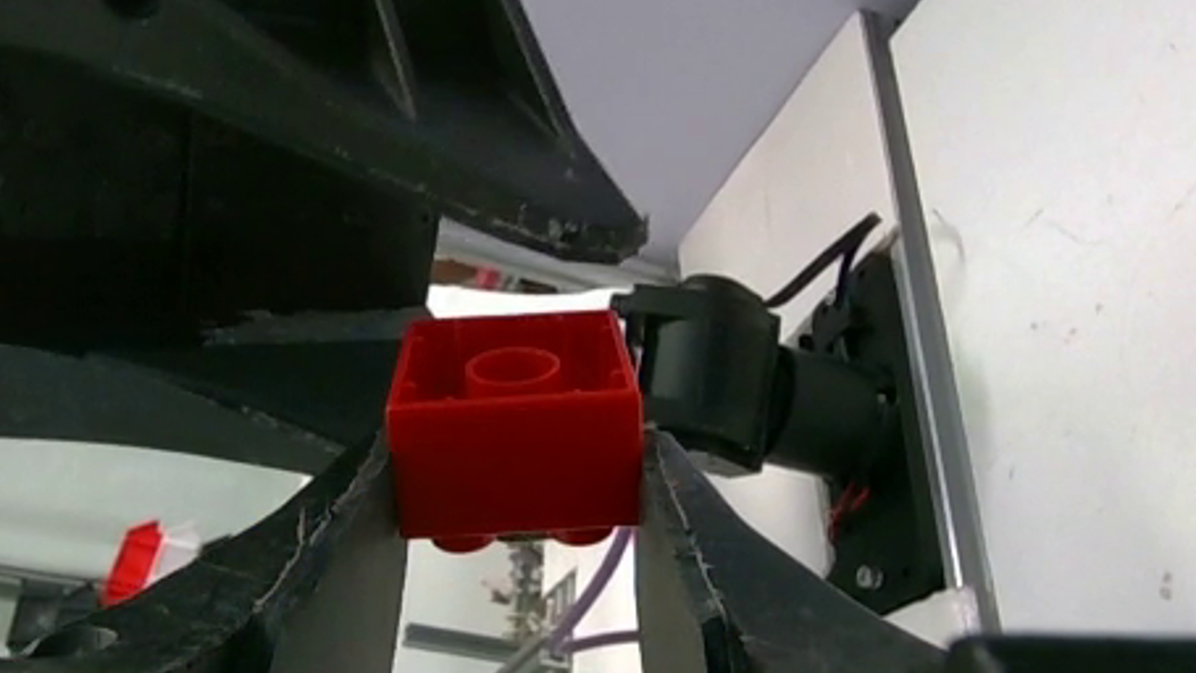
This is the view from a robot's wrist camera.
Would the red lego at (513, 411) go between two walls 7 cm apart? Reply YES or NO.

YES

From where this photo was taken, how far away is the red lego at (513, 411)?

Approx. 12.6 cm

